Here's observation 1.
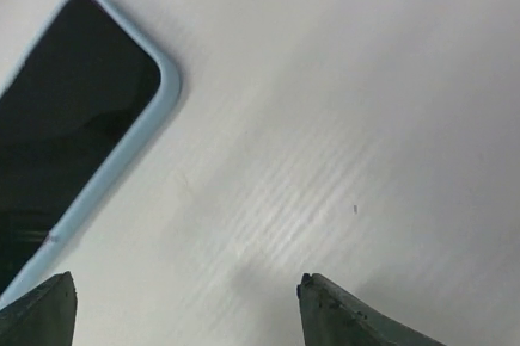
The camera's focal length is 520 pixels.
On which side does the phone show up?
Left.
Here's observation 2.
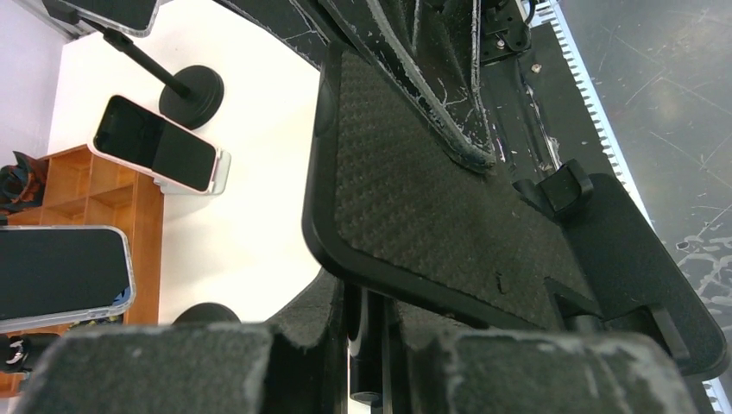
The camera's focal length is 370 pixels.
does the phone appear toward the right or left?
Left.
